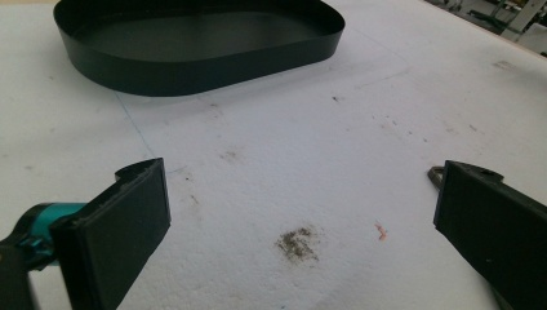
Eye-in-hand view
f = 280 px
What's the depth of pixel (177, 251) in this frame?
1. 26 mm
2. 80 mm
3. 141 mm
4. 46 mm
3. 141 mm

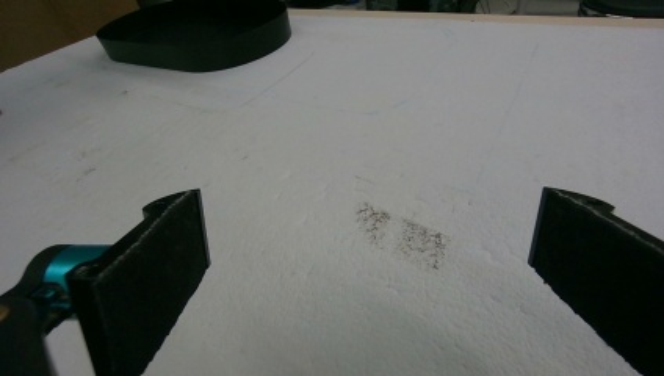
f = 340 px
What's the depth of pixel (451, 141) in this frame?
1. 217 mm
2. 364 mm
1. 217 mm

